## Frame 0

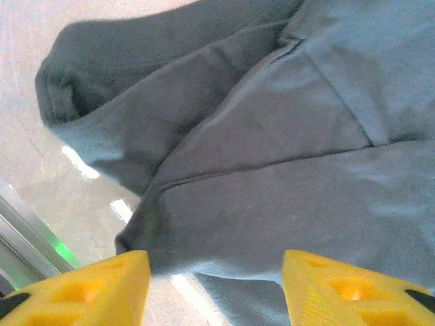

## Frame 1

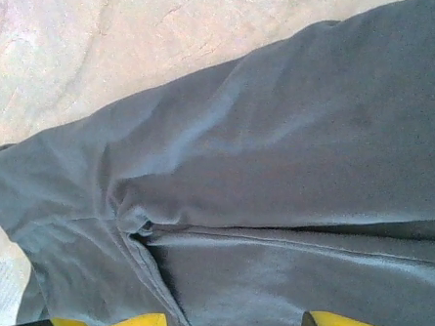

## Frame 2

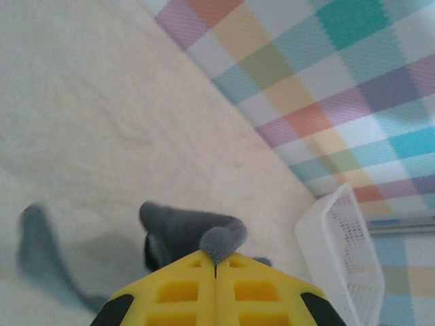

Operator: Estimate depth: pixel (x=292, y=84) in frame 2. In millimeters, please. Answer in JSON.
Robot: {"value_mm": 577}
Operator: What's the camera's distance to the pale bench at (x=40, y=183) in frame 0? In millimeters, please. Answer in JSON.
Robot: {"value_mm": 151}
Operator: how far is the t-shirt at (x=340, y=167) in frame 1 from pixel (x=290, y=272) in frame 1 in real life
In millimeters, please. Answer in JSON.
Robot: {"value_mm": 73}
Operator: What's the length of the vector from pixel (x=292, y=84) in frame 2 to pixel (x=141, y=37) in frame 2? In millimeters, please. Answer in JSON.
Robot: {"value_mm": 323}
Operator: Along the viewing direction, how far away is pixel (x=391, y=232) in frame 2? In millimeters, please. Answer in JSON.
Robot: {"value_mm": 902}
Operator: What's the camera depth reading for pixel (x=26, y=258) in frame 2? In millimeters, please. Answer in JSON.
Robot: {"value_mm": 301}
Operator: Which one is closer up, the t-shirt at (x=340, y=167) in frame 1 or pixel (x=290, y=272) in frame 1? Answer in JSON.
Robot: {"value": "t-shirt at (x=340, y=167) in frame 1"}
